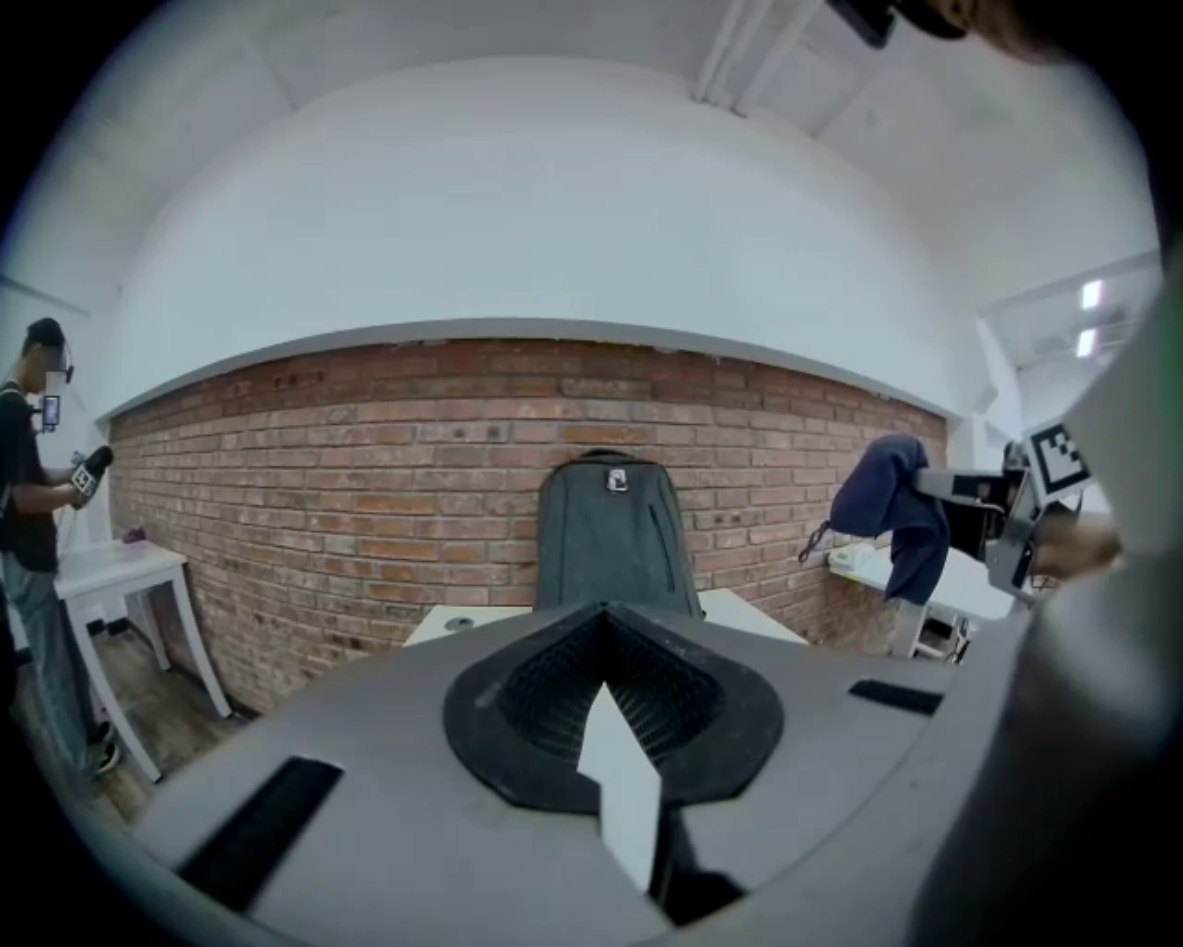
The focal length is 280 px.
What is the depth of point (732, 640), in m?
0.074
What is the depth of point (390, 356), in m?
0.603
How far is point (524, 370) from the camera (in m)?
0.655
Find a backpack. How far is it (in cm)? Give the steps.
Position in the image: (610, 518)
Edge pixels: (540, 527), (682, 535)
Size in pixels = √((682 - 540)² + (535 - 527)²) = 142 px
Actual size ≈ 26.1 cm
Distance = focal length × actual size / size in pixels = 280 × 26.1 / 142 = 51.5 cm
